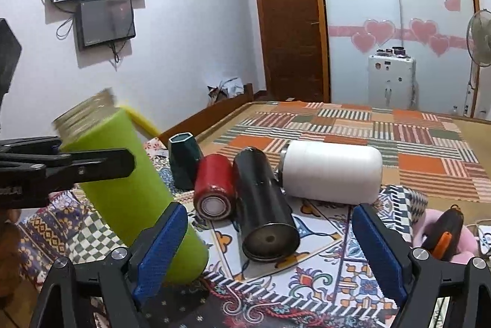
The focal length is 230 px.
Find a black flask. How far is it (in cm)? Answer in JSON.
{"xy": [263, 208], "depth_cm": 23.7}
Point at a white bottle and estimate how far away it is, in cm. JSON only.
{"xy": [331, 171], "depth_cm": 28.4}
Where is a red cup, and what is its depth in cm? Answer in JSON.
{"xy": [215, 186], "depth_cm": 29.7}
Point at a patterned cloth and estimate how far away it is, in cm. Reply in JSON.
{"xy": [312, 272], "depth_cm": 22.2}
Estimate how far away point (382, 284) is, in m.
0.070
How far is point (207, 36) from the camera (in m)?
1.972
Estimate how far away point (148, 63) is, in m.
1.408
